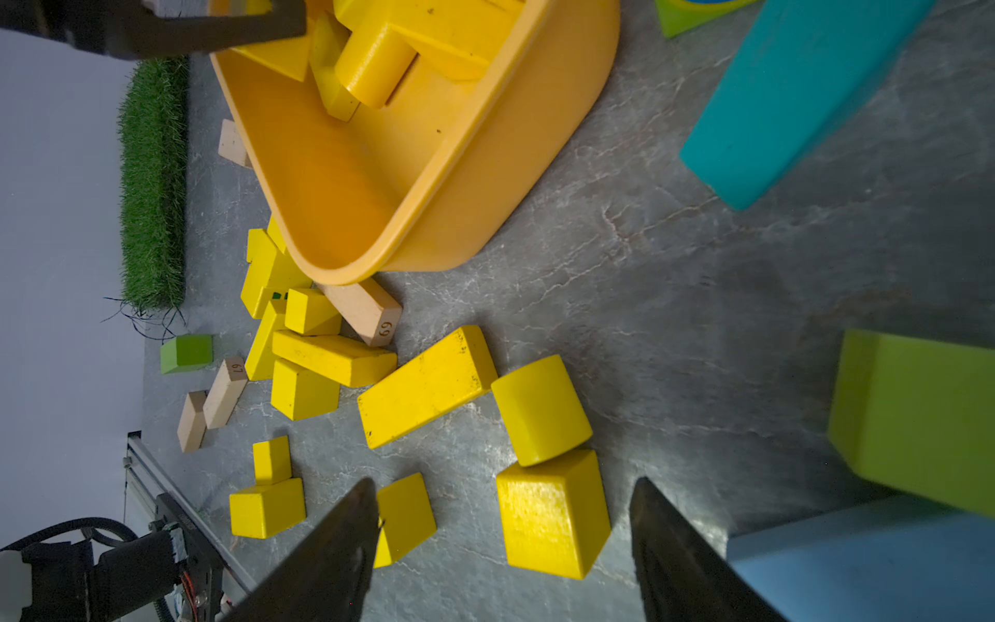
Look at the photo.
Input: My camera shows the light blue block @ (813, 61); should I move up or down in this frame to point straight at it?
Output: up
Input: The yellow block @ (451, 374) closer than 100 millimetres to the fingertips? True or false?
Output: true
Input: Compute the x-y correction (end-effector frame, no approach) needed to point the gripper at the smaller cube @ (267, 508). Answer in millimetres.
Output: left 163 millimetres / down 141 millimetres
Input: Question for the scene: gripper goes 60 millimetres ahead in its facing direction — is the smaller cube @ (267, 508) still beyond it? True or false?
Output: true
Input: How far does the yellow cube @ (547, 424) sit from the gripper fingertips? Answer in millimetres.
Output: 34 millimetres
